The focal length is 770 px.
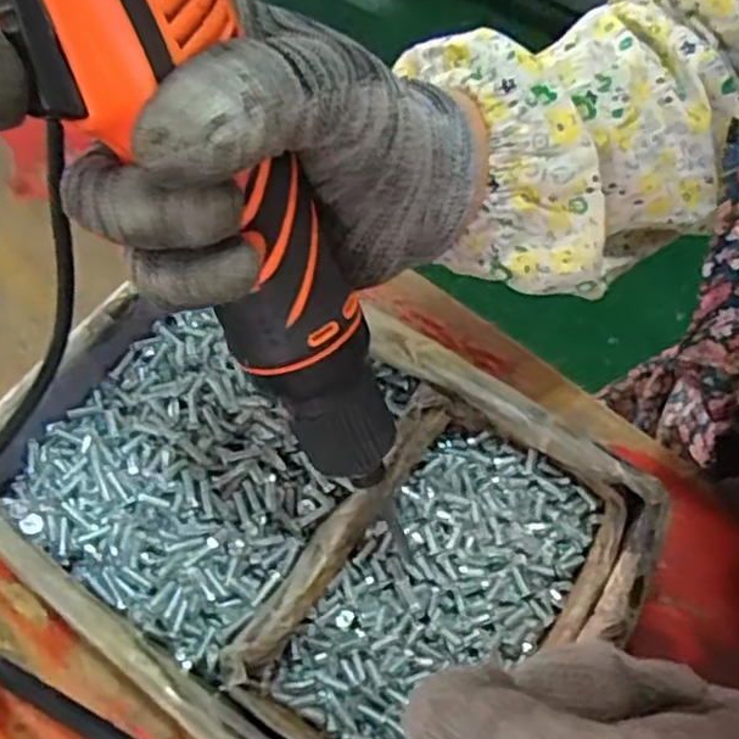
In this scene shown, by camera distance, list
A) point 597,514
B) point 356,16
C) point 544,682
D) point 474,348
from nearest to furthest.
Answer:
point 544,682
point 597,514
point 474,348
point 356,16

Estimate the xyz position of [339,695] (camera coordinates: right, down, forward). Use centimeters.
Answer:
(-1.2, 12.6, 29.3)

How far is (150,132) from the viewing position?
16.2 cm

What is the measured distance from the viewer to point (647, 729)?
203 millimetres

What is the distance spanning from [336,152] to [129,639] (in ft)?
0.62

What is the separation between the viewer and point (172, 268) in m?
0.19

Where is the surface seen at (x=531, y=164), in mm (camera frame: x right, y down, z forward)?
(54, -68, 256)

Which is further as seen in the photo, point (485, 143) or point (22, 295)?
point (22, 295)

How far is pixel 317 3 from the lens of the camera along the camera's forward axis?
5.780 ft

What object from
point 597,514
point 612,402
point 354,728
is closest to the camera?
point 354,728

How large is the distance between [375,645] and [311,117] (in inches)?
8.15

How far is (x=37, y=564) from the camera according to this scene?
0.970 feet

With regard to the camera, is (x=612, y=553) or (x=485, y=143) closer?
(x=485, y=143)

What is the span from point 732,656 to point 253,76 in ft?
0.97

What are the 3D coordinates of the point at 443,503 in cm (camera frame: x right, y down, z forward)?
(3.2, 5.7, 32.6)

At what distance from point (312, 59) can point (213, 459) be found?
0.659 ft

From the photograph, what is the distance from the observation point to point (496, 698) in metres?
0.21

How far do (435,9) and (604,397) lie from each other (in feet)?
5.08

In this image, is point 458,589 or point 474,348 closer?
point 458,589

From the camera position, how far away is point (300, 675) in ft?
0.98

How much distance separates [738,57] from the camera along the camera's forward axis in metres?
0.30

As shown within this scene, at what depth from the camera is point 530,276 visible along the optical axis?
0.903 ft

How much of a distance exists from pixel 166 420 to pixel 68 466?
45mm
